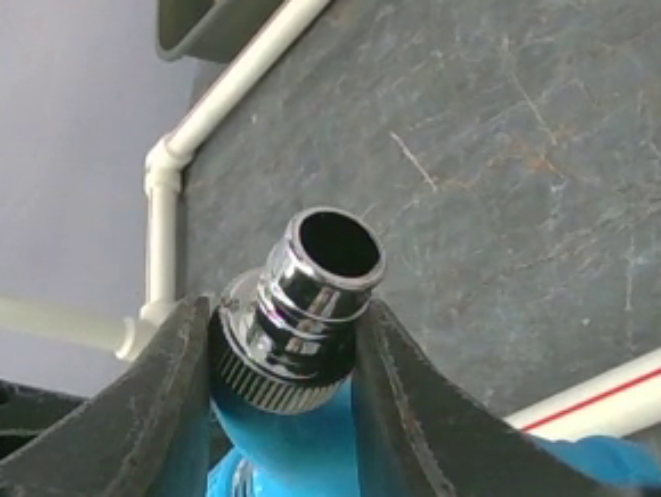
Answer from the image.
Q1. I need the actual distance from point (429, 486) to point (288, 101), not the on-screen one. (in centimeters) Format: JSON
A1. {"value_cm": 62}

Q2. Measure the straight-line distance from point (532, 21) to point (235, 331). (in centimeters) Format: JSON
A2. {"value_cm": 38}

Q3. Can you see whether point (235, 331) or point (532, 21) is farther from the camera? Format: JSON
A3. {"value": "point (532, 21)"}

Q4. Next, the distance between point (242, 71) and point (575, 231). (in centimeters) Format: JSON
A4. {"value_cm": 38}

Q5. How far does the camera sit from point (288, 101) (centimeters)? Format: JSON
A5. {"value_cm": 68}

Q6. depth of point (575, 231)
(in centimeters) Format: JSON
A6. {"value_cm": 42}

